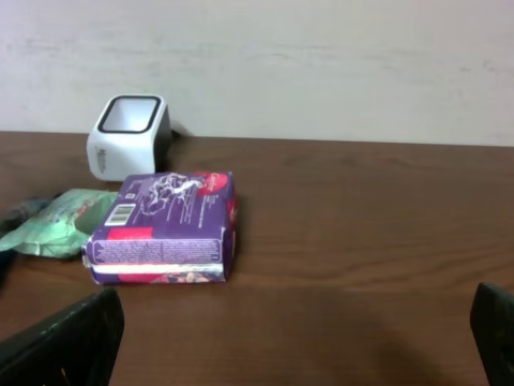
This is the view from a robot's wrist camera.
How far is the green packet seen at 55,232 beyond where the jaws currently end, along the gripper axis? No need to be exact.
approximately 20 cm
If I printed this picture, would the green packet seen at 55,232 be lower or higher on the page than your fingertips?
higher
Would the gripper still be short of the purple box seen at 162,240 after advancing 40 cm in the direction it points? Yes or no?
no
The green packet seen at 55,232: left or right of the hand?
left
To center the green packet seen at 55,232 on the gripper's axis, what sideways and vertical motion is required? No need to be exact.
22 cm left / 9 cm down
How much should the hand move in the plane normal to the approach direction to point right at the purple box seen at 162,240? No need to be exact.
11 cm left / 9 cm down
